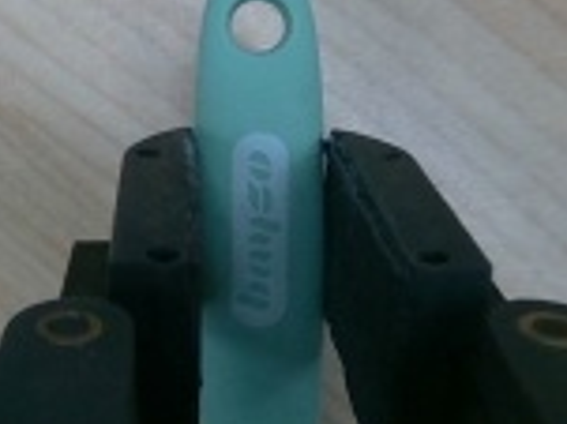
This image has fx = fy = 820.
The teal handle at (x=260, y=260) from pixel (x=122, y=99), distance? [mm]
It's about 44 mm.
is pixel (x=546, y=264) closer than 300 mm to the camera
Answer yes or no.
yes
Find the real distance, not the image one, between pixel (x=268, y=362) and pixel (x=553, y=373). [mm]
My estimate is 39 mm.
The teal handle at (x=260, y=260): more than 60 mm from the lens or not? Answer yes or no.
yes
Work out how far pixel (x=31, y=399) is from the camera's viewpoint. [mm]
Estimated at 61 mm.
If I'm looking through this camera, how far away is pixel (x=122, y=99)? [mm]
Its depth is about 128 mm.
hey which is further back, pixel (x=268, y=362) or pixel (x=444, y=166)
My answer is pixel (x=444, y=166).
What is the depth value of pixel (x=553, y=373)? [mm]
It's about 68 mm away.
